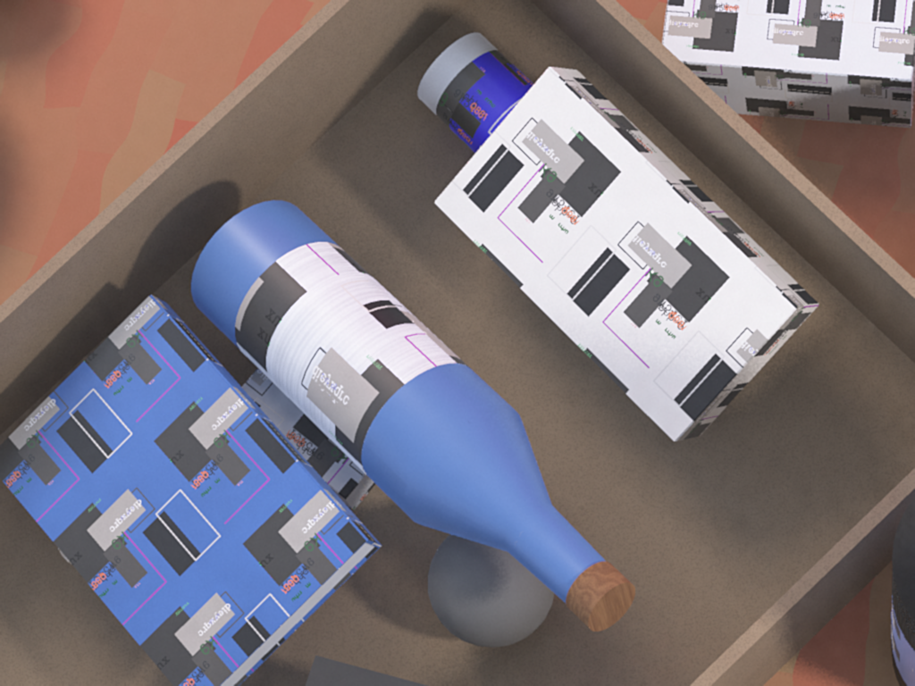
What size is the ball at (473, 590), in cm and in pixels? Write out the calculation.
Actual span ~ 6.4 cm
Edge pixels: (429, 568), (540, 624)
Apparent span = sqrt((540 - 429)**2 + (624 - 568)**2) = 124 px
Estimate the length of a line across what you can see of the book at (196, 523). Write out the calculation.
Actual span ~ 18.5 cm
Edge pixels: (67, 378), (292, 632)
Apparent span = sqrt((292 - 67)**2 + (632 - 378)**2) = 339 px
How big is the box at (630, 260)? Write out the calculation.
Actual span ~ 18.8 cm
Edge pixels: (495, 129), (752, 377)
Apparent span = sqrt((752 - 495)**2 + (377 - 129)**2) = 357 px
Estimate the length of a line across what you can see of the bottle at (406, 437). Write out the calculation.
Actual span ~ 7.5 cm
Edge pixels: (369, 476), (472, 369)
Apparent span = sqrt((472 - 369)**2 + (476 - 369)**2) = 149 px
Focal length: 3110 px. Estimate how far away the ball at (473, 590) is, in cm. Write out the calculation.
Distance = focal length * actual span / apparent span = 3110 * 6.4 / 124 = 160.5 cm
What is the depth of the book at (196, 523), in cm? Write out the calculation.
Distance = focal length * actual span / apparent span = 3110 * 18.5 / 339 = 169.7 cm
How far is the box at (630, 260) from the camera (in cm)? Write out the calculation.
Distance = focal length * actual span / apparent span = 3110 * 18.8 / 357 = 163.8 cm
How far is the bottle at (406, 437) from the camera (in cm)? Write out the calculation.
Distance = focal length * actual span / apparent span = 3110 * 7.5 / 149 = 156.5 cm
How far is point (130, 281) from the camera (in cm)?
169.5
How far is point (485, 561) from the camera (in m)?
1.59
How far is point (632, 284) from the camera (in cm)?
161.0
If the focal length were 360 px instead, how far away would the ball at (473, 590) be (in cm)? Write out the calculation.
Distance = focal length * actual span / apparent span = 360 * 6.4 / 124 = 18.6 cm
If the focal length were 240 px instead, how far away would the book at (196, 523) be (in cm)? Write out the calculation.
Distance = focal length * actual span / apparent span = 240 * 18.5 / 339 = 13.1 cm
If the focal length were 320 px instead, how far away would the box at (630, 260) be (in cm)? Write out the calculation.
Distance = focal length * actual span / apparent span = 320 * 18.8 / 357 = 16.9 cm
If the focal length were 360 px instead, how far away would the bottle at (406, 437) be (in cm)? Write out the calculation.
Distance = focal length * actual span / apparent span = 360 * 7.5 / 149 = 18.1 cm
